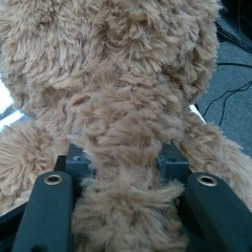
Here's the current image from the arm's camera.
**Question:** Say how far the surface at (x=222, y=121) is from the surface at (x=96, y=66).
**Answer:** 1305 millimeters

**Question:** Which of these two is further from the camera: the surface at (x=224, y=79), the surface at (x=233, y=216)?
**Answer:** the surface at (x=224, y=79)

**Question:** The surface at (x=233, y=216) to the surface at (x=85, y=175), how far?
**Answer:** 45 millimeters

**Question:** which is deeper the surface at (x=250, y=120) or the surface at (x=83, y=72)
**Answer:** the surface at (x=250, y=120)

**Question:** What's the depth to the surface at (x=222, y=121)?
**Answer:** 1287 millimeters

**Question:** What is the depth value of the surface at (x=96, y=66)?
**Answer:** 87 millimeters

